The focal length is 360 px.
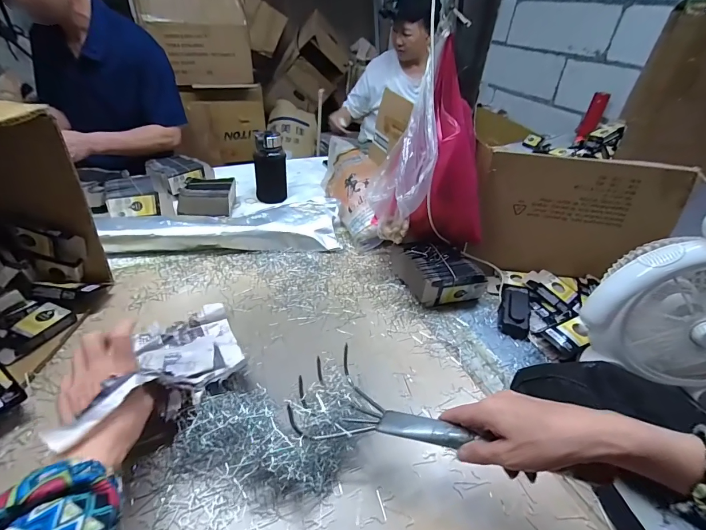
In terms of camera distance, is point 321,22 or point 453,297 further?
point 321,22

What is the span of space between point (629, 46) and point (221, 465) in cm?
199.9

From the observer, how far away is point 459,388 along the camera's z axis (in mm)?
523

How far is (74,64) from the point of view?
1.012m

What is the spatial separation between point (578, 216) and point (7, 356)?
0.965 meters

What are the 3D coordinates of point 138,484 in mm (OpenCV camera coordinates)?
(-238, 243, 394)

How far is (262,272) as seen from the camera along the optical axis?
71.9 cm

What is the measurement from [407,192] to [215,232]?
0.402 m

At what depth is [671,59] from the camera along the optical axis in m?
0.932

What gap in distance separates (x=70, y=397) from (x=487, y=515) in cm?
45.5

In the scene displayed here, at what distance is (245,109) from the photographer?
227.5 centimetres

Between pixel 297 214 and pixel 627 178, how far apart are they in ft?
2.076

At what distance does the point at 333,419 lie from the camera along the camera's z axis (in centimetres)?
40.1

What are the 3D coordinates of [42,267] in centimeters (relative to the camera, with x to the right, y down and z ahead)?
(-51.9, 0.3, 59.5)

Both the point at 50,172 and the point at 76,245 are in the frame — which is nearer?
the point at 50,172

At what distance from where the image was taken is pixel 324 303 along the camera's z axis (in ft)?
2.150

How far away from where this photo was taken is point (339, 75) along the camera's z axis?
2414 millimetres

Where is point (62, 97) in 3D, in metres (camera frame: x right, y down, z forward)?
(-0.892, -0.516, 1.095)

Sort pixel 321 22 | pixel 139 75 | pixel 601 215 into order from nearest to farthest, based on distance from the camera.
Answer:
pixel 601 215 → pixel 139 75 → pixel 321 22

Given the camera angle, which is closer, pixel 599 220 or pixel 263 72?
pixel 599 220

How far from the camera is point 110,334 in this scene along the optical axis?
1.246 feet

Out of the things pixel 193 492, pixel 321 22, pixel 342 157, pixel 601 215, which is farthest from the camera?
pixel 321 22

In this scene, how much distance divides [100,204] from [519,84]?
2.073 meters
